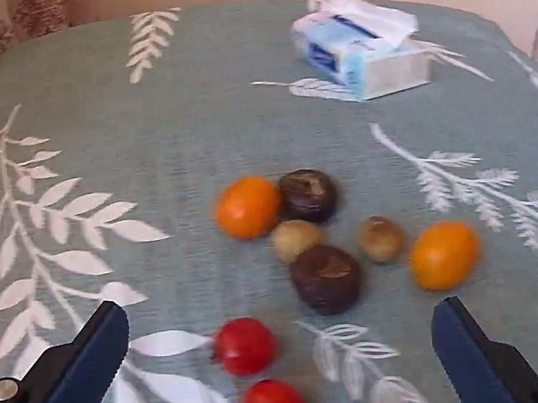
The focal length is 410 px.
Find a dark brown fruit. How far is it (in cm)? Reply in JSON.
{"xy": [326, 274], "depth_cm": 20.6}
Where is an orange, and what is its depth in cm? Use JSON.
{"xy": [444, 254], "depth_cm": 20.7}
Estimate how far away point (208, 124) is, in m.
0.343
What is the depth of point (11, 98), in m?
0.392
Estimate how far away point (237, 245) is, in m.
0.250
